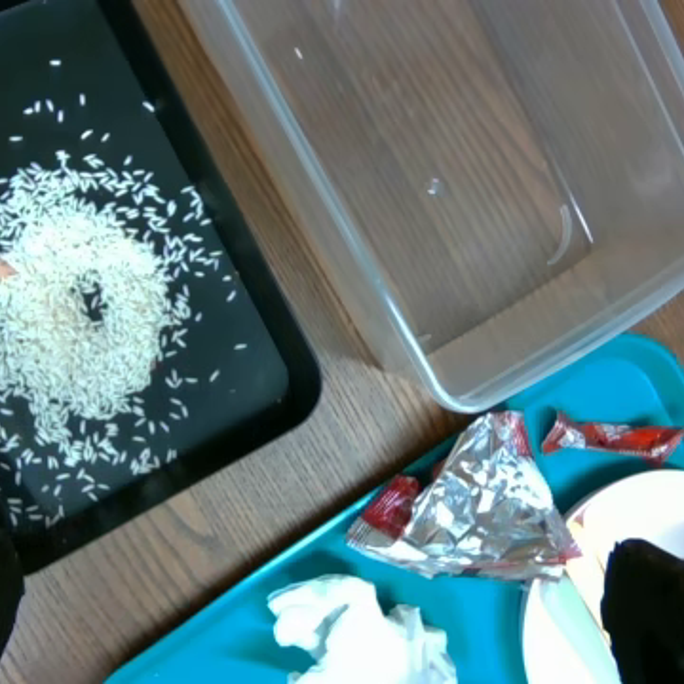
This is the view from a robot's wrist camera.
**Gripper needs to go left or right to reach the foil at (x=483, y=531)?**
right

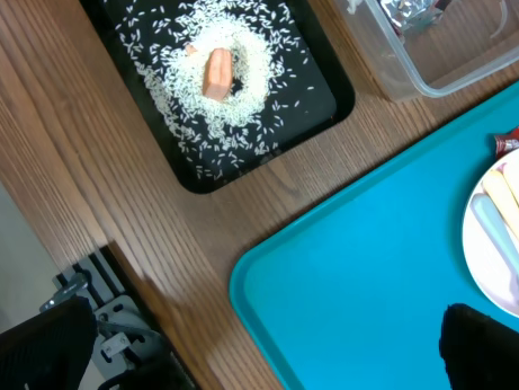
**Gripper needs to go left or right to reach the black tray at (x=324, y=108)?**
right

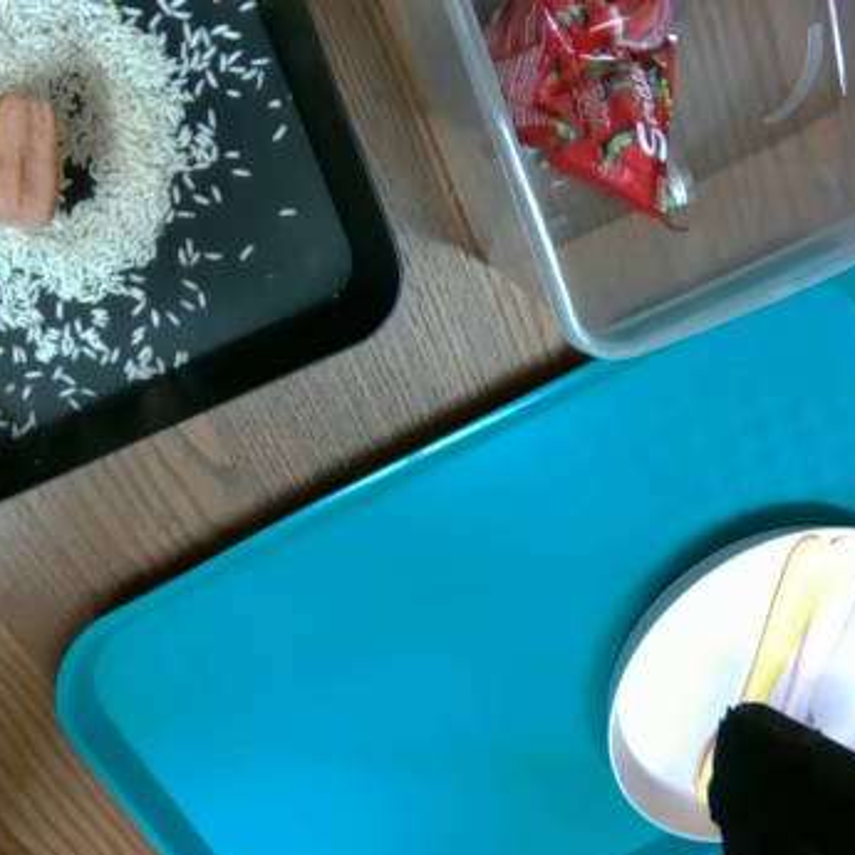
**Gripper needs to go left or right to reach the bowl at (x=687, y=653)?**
right

